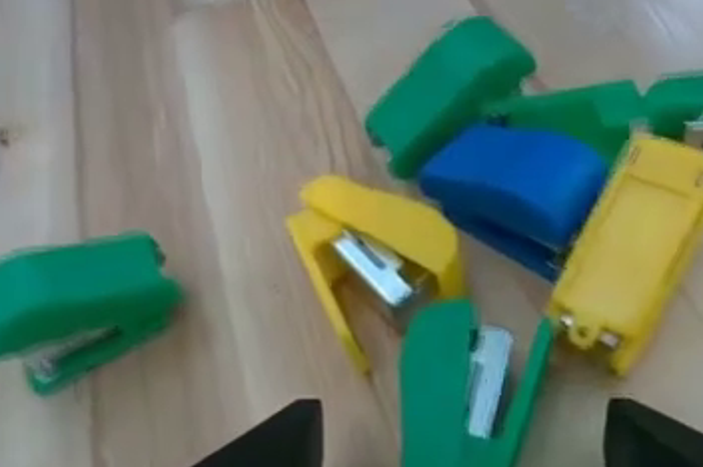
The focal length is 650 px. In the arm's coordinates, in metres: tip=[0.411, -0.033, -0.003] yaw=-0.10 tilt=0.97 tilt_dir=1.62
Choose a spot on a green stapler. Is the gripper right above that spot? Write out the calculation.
Green stapler: pixel (454, 418)
Spot straight below the gripper: (469, 426)
Error right in the picture ≈ -0.002 m
Error up in the picture ≈ -0.002 m
Picture right, in the arm's axes = (cos(yaw), sin(yaw)) = (cos(-0.10), sin(-0.10)) = (0.995, -0.100)
Picture up, in the arm's axes = (-sin(yaw), cos(yaw)) = (0.100, 0.995)
Move = error right * picture right + error up * picture up = -0.002 * (0.995, -0.100) + (-0.002) * (0.100, 0.995) = (-0.002, -0.002) m
New position = tip + move = (0.411, -0.033) + (-0.002, -0.002) = (0.409, -0.035) m
Distance to move = sqrt((-0.002)^2 + (-0.002)^2) = 0.003 m
Lined up (within 0.02 m)? 0.003 < 0.02, so yes
